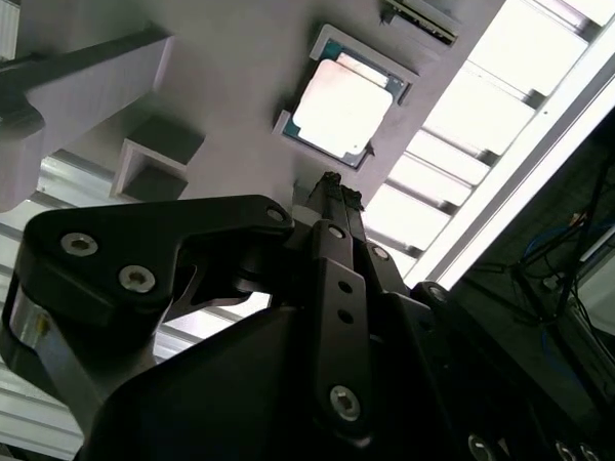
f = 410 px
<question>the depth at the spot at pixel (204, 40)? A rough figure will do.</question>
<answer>I'd say 0.21 metres.</answer>
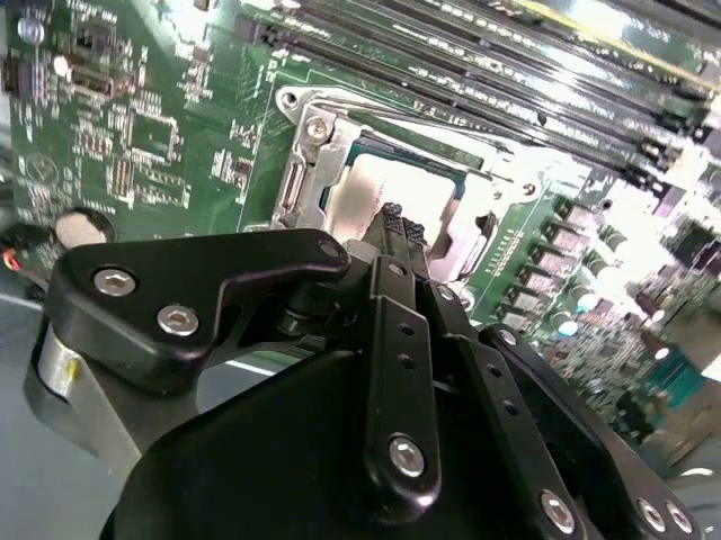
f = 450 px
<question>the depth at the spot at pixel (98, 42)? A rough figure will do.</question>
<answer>I'd say 0.15 metres.</answer>
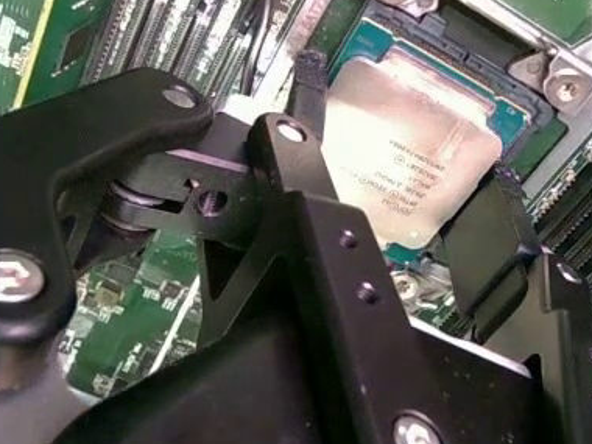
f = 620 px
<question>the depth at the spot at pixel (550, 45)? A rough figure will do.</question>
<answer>I'd say 0.13 metres.</answer>
